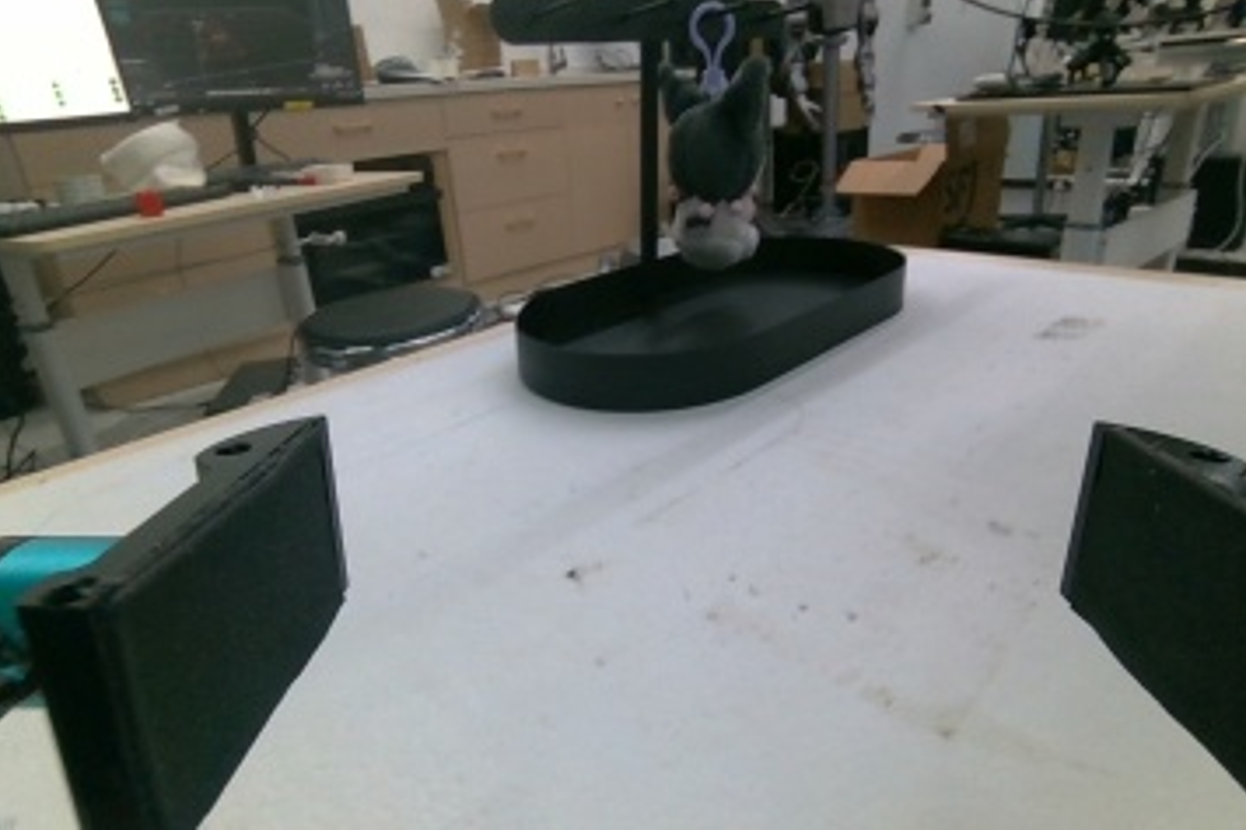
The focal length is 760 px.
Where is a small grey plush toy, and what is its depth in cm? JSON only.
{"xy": [715, 138], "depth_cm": 46.5}
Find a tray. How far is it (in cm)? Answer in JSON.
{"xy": [635, 327], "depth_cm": 49.2}
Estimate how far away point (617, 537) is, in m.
0.270
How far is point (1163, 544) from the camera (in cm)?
8.0
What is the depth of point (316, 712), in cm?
20.2
